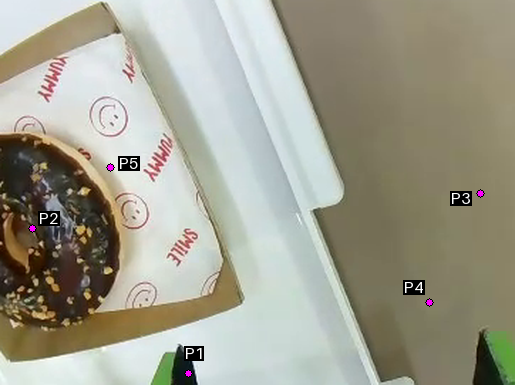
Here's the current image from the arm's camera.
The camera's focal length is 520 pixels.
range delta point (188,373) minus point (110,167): -9 cm.
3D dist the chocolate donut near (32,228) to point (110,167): 4 cm.
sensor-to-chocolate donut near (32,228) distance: 21 cm.
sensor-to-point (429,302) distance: 24 cm.
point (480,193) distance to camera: 22 cm.
